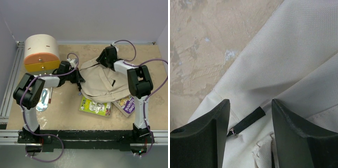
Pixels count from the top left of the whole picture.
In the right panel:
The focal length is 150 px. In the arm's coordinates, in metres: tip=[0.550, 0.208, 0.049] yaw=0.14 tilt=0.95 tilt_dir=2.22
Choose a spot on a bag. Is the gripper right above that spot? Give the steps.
Bag: pixel (325, 59)
Where the gripper would land: (259, 99)
Offset right in the picture ≈ 0.063 m
Offset up in the picture ≈ 0.040 m
Picture right, in the arm's axes = (cos(yaw), sin(yaw)) = (cos(0.14), sin(0.14)) = (0.990, 0.140)
Picture up, in the arm's axes = (-sin(yaw), cos(yaw)) = (-0.140, 0.990)
Move = offset right · picture right + offset up · picture up = 0.063 · (0.990, 0.140) + 0.040 · (-0.140, 0.990) = (0.057, 0.048) m
Target = tip + move = (0.550, 0.208) + (0.057, 0.048) = (0.607, 0.256) m
Length of the move = √(0.057² + 0.048²) = 0.075 m
Lined up (within 0.02 m)? 0.075 ≥ 0.02, so no
